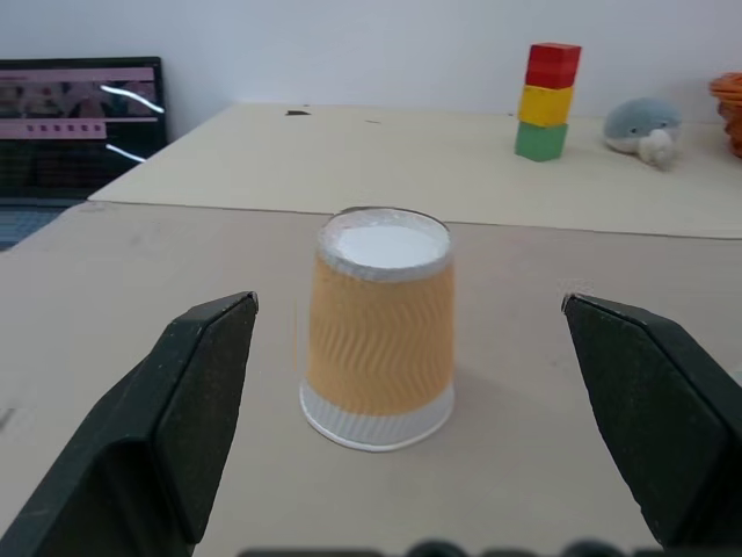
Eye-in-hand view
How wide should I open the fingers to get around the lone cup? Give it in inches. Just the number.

2.4

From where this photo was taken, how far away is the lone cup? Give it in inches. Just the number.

6.6

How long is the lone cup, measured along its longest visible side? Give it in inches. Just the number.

4.0

